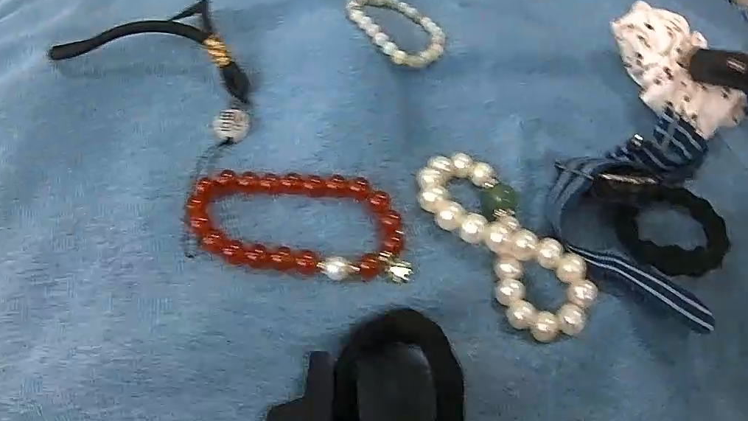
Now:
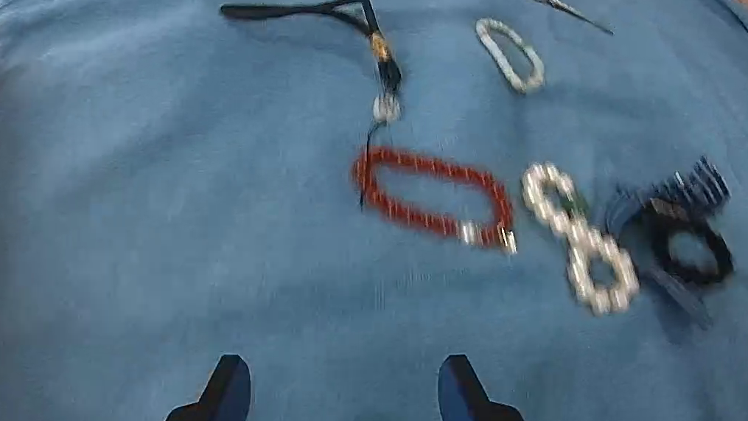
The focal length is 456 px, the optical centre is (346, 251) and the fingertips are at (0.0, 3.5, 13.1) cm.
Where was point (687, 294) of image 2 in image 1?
[672, 290]
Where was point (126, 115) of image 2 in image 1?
out of view
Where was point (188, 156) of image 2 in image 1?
[9, 228]
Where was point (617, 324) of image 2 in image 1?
[573, 348]
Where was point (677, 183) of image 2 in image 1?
[638, 146]
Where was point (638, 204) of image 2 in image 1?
[586, 182]
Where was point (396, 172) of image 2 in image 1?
[242, 201]
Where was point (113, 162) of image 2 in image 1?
out of view
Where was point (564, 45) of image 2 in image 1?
[472, 10]
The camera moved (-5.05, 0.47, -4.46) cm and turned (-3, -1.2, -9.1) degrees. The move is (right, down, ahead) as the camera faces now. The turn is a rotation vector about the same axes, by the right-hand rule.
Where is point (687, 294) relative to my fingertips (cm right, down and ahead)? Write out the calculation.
Same point in image 1: (672, 290)
Lens distortion: too large to triangulate
Estimated depth ≈ 17.7 cm
Right of the camera ≈ 16.7 cm
Down from the camera ≈ 2.1 cm
From the fingertips = (right, down, depth) - fingertips = (16.7, 2.1, 17.7) - (0.0, 3.5, 13.1) = (16.7, -1.4, 4.6) cm
Would closing now pinch that exact spot? no
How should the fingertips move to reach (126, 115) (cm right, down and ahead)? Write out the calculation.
Same point in image 1: out of view, so can't triangulate
Estimated depth ≈ 18.2 cm
Right of the camera ≈ -9.9 cm
Down from the camera ≈ -6.1 cm
From the fingertips = (right, down, depth) - fingertips = (-9.9, -6.1, 18.2) - (0.0, 3.5, 13.1) = (-9.9, -9.6, 5.1) cm
Would closing now pinch that exact spot? no
